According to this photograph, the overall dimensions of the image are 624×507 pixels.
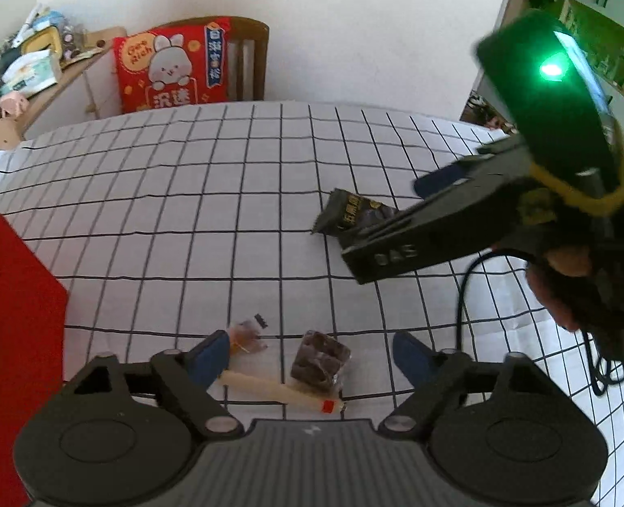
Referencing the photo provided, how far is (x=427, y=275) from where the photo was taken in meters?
0.248

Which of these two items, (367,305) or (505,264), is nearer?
(367,305)

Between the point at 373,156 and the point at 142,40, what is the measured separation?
0.782m

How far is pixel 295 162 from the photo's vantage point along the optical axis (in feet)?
1.031

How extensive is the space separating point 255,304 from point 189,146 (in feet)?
0.706

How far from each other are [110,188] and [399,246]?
30.7 cm

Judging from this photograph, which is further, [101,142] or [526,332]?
[101,142]

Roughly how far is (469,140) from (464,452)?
18.04 inches

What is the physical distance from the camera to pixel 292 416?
175mm

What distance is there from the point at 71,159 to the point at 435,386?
0.455 metres

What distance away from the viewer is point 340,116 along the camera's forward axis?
38.2 centimetres

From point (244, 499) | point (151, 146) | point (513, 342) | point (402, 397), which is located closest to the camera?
point (244, 499)

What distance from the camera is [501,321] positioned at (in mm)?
227

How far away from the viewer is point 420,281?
242mm

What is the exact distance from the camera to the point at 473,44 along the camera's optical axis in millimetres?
812

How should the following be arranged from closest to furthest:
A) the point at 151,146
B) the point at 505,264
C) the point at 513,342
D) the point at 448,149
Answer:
the point at 513,342 < the point at 505,264 < the point at 151,146 < the point at 448,149

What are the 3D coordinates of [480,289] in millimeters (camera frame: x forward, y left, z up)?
(244, -152, -31)

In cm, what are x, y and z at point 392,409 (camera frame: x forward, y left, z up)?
(18.2, -5.4, -10.5)

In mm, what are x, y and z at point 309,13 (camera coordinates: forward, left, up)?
(727, 7, 741)

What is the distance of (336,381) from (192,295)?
0.400ft

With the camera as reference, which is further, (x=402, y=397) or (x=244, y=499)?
(x=402, y=397)

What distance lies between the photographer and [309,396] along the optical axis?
176 millimetres

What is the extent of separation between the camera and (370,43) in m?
0.828
